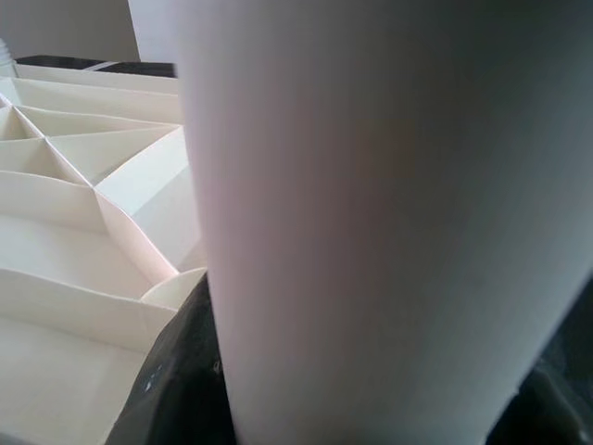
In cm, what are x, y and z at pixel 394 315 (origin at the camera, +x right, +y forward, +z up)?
(1.4, 5.4, -1.4)

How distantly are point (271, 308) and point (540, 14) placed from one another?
49mm

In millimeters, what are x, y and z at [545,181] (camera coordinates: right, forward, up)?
(30, 46, 4)

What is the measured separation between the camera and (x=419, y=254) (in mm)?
49

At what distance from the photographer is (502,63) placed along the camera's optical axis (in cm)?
4.0

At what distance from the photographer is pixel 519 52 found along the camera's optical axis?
1.56 inches

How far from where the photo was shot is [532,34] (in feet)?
0.127

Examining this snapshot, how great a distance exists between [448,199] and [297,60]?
2.5 centimetres

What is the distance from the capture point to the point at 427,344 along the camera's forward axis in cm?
5.6

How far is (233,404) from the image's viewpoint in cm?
6.3

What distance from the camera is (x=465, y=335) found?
5.5 cm

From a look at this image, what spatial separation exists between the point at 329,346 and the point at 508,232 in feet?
0.099

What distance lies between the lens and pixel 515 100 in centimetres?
4.2

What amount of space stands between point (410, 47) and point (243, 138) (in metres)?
0.023

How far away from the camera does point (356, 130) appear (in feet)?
0.147

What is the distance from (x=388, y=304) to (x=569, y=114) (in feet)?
0.104

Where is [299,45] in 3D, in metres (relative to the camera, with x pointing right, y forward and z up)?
(0.000, 0.043, 0.020)
